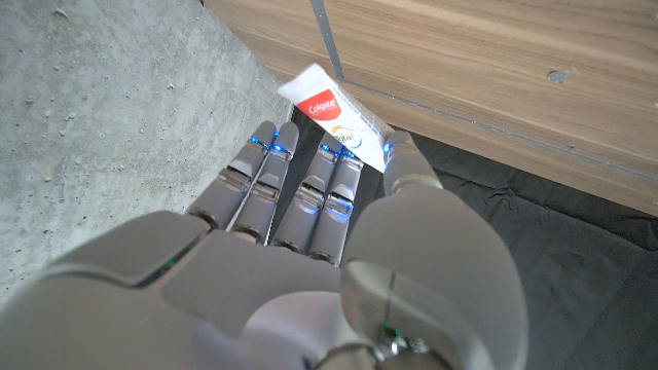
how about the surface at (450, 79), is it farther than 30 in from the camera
No
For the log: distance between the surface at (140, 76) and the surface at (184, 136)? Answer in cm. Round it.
~13 cm
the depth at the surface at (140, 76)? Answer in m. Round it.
Approximately 0.33 m.
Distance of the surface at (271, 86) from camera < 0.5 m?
No
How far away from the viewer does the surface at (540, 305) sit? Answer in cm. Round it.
About 78 cm from the camera.
